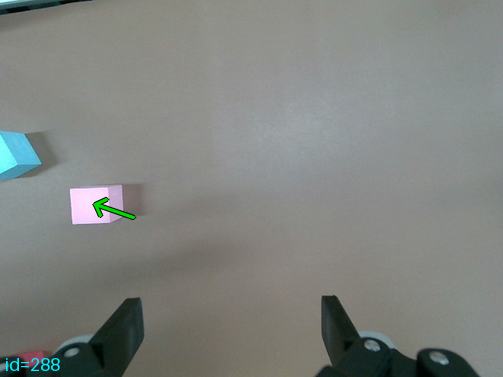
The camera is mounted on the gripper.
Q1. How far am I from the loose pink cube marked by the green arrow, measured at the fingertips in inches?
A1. 16.1 in

